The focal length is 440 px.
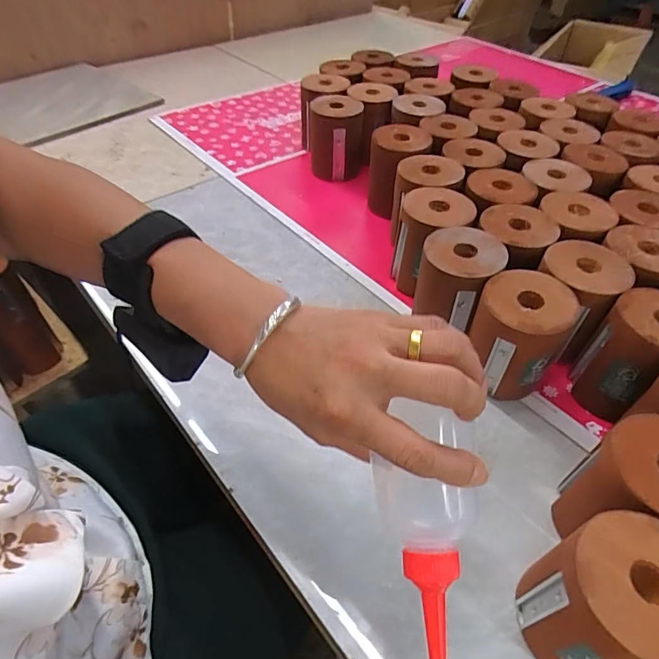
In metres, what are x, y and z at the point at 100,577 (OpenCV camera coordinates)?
(-0.160, 0.174, 0.301)

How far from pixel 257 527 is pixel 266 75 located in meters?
1.071

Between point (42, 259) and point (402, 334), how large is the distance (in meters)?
0.240

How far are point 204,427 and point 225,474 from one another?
2.16 inches

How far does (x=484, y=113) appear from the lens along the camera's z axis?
0.689 metres

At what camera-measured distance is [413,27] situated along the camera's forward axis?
1478mm

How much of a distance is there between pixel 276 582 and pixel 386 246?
44.1cm

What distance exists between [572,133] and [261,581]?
70.1cm

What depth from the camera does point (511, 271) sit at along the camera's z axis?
41.2 cm

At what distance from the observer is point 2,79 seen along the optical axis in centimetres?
95.2

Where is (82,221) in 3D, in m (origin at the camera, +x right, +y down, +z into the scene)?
(-0.152, -0.066, 0.279)

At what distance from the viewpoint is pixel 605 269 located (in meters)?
0.424

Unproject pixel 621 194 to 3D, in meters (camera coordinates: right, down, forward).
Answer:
(0.338, -0.154, 0.522)

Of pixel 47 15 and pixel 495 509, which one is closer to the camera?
pixel 495 509

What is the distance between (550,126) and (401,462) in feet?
2.094

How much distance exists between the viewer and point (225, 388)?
426 millimetres

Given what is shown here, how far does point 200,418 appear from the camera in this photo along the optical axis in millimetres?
416

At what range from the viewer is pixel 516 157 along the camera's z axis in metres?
0.580

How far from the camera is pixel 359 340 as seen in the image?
22.1cm

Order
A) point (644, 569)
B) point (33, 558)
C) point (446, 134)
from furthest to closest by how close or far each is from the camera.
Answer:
1. point (446, 134)
2. point (644, 569)
3. point (33, 558)

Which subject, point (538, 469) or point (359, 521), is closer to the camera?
point (359, 521)

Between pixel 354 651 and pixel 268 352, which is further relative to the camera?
pixel 354 651

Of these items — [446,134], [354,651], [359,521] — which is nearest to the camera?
[354,651]
